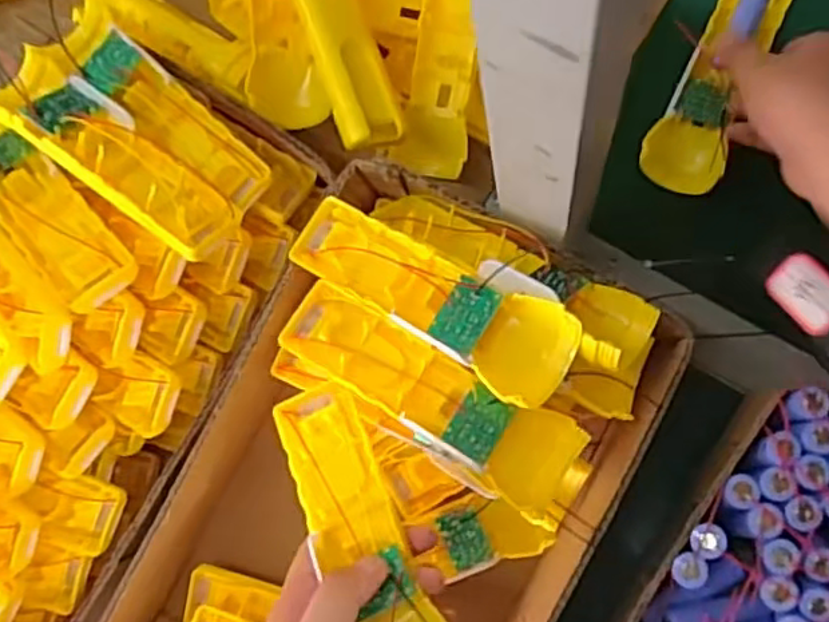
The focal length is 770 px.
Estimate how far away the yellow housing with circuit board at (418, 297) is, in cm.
39.7
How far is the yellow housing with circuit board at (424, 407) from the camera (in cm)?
39.7
